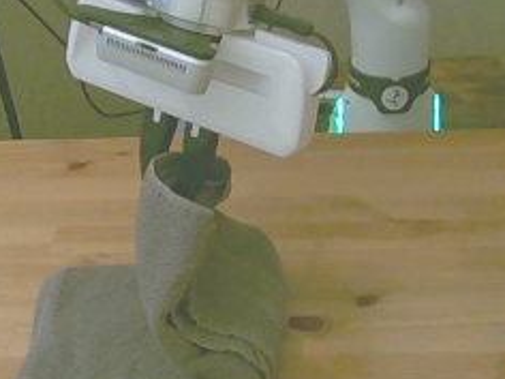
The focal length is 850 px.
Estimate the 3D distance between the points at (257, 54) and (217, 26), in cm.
3.4
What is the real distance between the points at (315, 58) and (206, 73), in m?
0.081
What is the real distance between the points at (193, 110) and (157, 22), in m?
0.068
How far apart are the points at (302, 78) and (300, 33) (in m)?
0.031
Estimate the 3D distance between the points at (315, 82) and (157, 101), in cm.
12.4
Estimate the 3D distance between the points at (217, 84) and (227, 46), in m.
0.030
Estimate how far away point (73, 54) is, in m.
0.648
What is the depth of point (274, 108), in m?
0.592
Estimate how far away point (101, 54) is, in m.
0.639
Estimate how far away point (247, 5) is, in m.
0.581
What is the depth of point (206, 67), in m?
0.608
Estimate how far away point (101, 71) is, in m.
0.643
